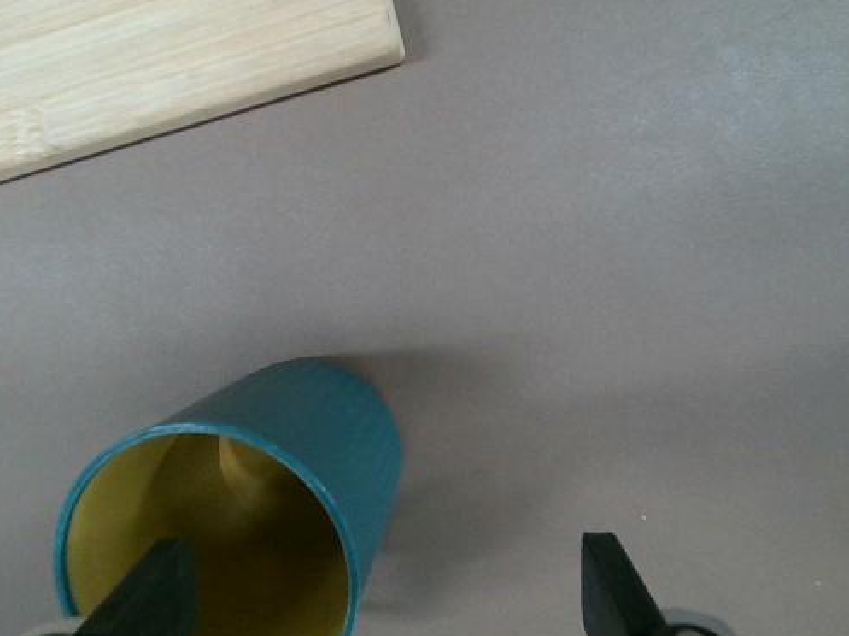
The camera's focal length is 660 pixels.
What's the sideways correction so the jaws line up with the cup at 311,525? A rough figure will do. Don't use digits.
Three centimetres to the left
Determine the axial distance between the fingertips and the cup at 311,525. A rough figure will do. Don't use digits.
Nine centimetres
